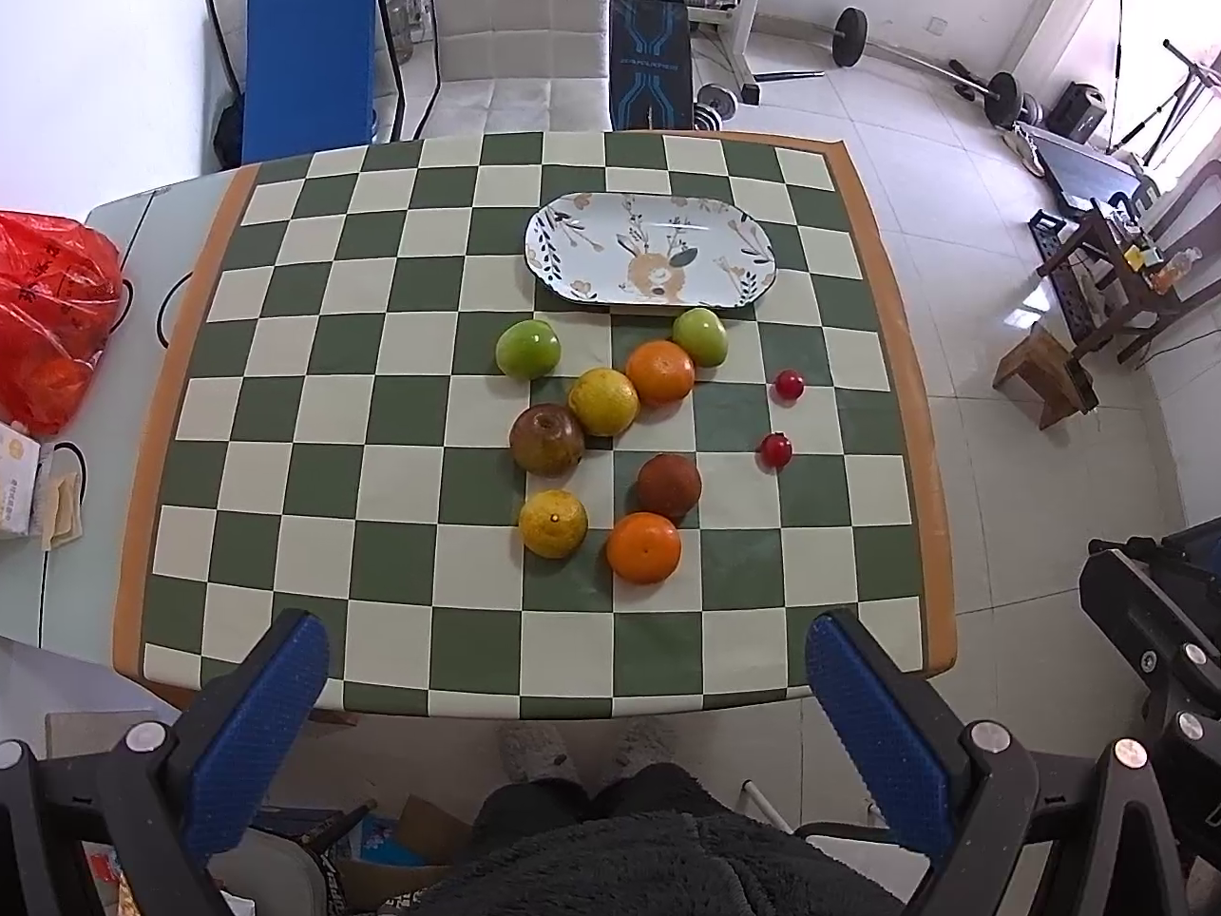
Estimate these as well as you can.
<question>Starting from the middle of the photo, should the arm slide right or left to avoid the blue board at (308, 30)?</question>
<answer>Right</answer>
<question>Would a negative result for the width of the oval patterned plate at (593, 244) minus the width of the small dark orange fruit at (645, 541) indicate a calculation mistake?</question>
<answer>Yes</answer>
